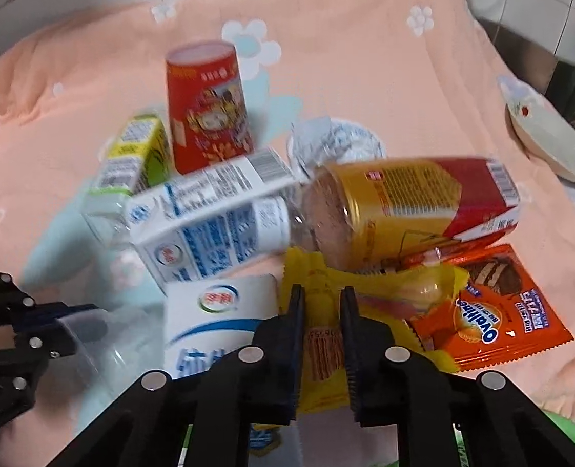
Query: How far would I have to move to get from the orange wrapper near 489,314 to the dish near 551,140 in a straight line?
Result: Approx. 38.8 cm
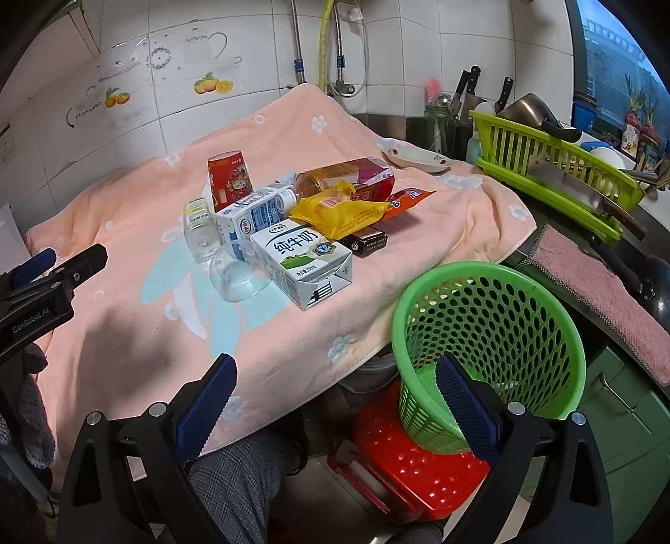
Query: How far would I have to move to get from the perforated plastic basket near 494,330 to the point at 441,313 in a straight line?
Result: Approx. 11.5 cm
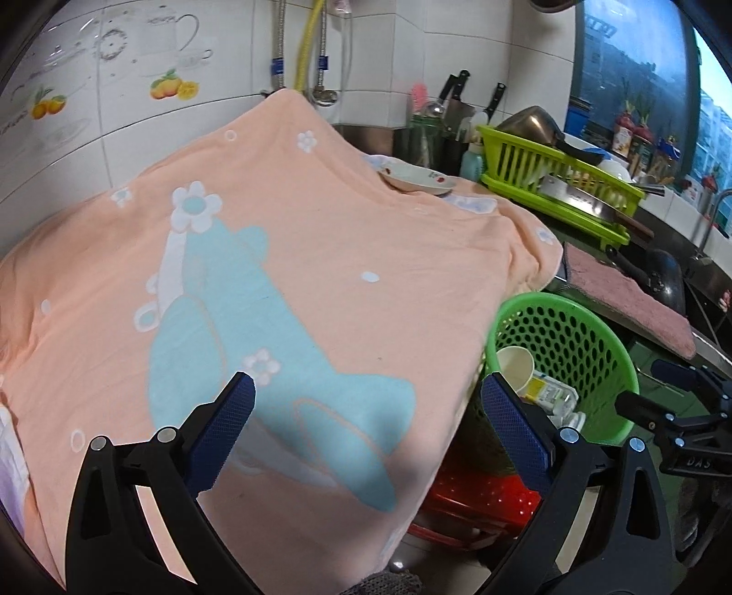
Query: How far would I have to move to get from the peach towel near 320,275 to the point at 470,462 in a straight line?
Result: Approx. 40.6 cm
